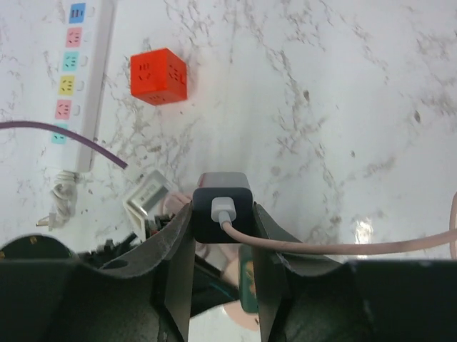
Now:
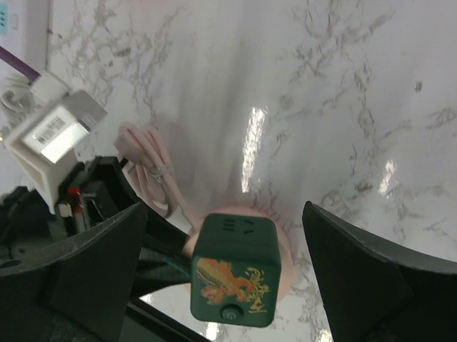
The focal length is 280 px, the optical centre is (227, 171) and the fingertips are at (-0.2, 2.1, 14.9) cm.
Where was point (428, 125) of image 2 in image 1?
[364, 175]
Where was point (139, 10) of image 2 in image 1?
[167, 121]
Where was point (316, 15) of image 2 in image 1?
[286, 118]
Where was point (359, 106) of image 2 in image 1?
[322, 168]
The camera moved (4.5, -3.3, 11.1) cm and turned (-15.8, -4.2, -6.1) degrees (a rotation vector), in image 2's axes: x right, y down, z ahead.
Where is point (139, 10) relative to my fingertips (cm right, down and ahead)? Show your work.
Same point in image 1: (167, 121)
Lens distortion: small
Without the rotation = (167, 121) rotated by (15.8, 4.2, 6.1) degrees = (194, 30)
Shift in x = 194 - 139 = 55 px
Pixels from centre = 194 - 227 = -33 px
Depth = (focal length * move right - pixels from centre * move ahead) / shift = (280 * 4.5 - (-33) * 11.1) / 55 = (1260 - (-366.3)) / 55 = 1626.3 / 55 = 29.6 cm
Right of the camera ≈ -9.4 cm
Down from the camera ≈ -17.3 cm
From the fingertips = (right, down, depth) - fingertips = (-9.4, -17.3, 29.6) - (-0.2, 2.1, 14.9) = (-9.2, -19.4, 14.7) cm
Would closing now pinch that exact spot? no
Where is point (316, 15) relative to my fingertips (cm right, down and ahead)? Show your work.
Same point in image 1: (286, 118)
Lens distortion: small, but the shift is too small to rely on once the turn is undone
Depth by eye ≈ 22.1 cm
Right of the camera ≈ 7.2 cm
Down from the camera ≈ -12.5 cm
From the fingertips = (right, down, depth) - fingertips = (7.2, -12.5, 22.1) - (-0.2, 2.1, 14.9) = (7.4, -14.6, 7.2) cm
Would closing now pinch that exact spot? no
